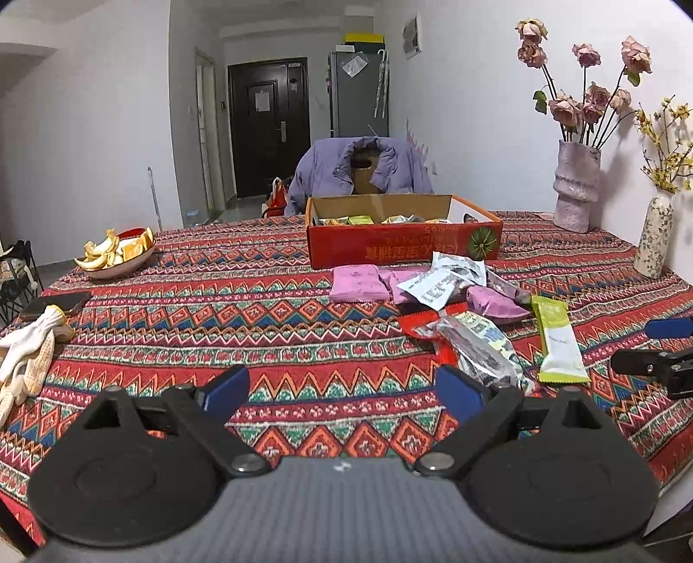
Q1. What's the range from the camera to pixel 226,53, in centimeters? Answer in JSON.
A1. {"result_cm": 356.7}

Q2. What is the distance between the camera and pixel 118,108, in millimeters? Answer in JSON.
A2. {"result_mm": 2002}

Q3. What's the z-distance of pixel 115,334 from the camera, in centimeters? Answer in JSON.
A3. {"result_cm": 34.6}

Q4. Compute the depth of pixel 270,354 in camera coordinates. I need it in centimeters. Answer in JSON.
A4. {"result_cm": 32.2}

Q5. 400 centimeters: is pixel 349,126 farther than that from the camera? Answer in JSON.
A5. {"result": false}

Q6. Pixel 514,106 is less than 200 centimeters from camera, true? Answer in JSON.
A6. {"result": true}

